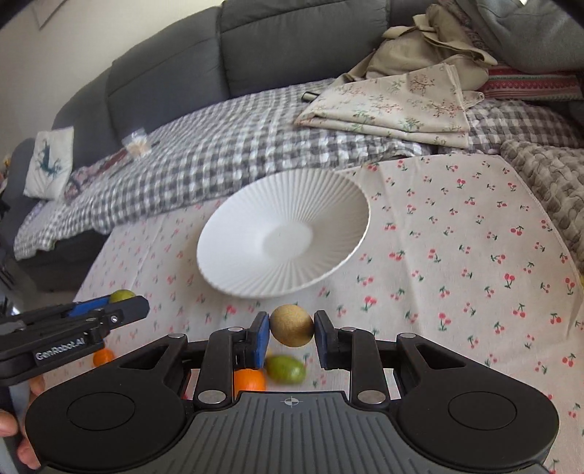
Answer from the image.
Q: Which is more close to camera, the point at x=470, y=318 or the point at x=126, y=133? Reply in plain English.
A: Comparing the point at x=470, y=318 and the point at x=126, y=133, the smaller distance from the camera belongs to the point at x=470, y=318.
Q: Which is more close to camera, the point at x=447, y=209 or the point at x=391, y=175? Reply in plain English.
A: Comparing the point at x=447, y=209 and the point at x=391, y=175, the smaller distance from the camera belongs to the point at x=447, y=209.
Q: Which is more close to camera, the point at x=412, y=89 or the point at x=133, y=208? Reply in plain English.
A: Comparing the point at x=412, y=89 and the point at x=133, y=208, the smaller distance from the camera belongs to the point at x=412, y=89.
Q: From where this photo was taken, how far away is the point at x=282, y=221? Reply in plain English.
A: Measured from the camera, the point at x=282, y=221 is 0.367 meters away.
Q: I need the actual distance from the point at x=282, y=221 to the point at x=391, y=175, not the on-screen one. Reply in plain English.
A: The Euclidean distance from the point at x=282, y=221 to the point at x=391, y=175 measures 0.167 meters.
